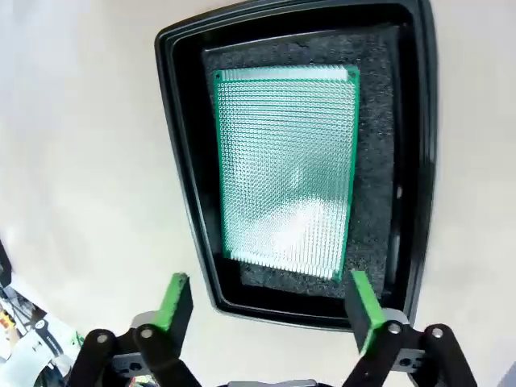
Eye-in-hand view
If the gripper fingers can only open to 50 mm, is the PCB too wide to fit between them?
yes
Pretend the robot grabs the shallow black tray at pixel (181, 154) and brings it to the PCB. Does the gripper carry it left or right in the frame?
right
